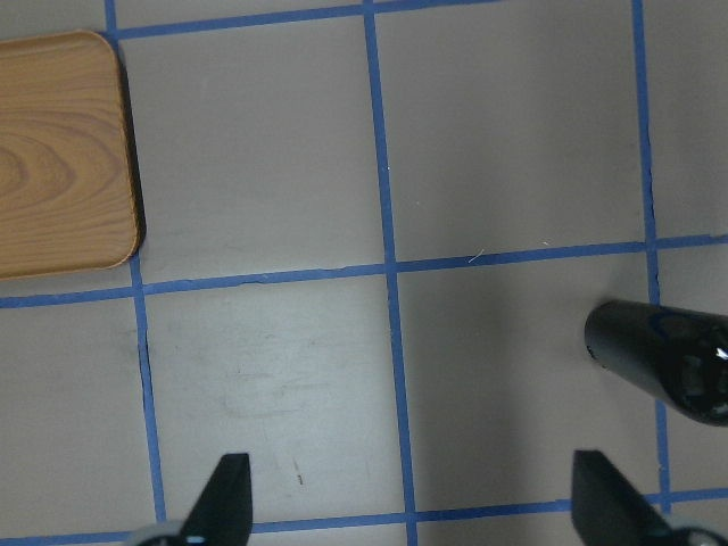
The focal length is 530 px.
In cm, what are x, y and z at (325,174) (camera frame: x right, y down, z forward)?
(-4.0, -9.1, 49.3)

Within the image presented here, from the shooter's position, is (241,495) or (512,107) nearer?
(241,495)

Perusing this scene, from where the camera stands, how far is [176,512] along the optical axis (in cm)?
51.1

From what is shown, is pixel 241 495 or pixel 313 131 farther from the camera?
pixel 313 131

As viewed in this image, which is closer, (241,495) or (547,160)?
(241,495)

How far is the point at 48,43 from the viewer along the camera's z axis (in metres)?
0.491

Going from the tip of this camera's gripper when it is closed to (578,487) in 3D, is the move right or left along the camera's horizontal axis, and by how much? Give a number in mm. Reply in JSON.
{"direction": "right", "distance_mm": 45}

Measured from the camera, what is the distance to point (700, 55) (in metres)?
0.478

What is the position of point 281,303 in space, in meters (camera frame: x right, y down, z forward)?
(-0.083, 0.030, 0.499)

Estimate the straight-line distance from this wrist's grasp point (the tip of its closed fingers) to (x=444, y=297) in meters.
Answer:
0.341

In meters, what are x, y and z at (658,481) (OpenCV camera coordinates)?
(0.274, 0.199, 0.496)

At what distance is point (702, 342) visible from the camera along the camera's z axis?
0.330m

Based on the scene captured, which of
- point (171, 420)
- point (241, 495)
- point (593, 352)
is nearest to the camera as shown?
point (241, 495)

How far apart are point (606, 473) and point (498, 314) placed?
0.370m

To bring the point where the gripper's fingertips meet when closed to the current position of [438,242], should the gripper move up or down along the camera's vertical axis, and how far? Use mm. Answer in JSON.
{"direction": "up", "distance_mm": 86}

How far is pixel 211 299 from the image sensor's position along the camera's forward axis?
0.501 meters

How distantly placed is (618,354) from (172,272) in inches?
15.73

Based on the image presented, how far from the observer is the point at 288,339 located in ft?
1.641

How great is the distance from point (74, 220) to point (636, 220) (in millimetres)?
527

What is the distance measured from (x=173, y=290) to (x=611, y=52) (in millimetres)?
463

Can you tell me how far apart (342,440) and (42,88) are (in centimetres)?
43.8

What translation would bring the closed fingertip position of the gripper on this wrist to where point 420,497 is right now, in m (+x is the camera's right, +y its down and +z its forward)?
(0.037, 0.157, 0.343)

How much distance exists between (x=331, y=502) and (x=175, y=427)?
0.547 ft

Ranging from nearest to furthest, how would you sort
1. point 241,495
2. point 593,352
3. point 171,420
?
point 241,495, point 593,352, point 171,420

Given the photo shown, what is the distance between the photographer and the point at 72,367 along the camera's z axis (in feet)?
1.665

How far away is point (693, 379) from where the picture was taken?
1.081ft

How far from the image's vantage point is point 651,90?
481 millimetres
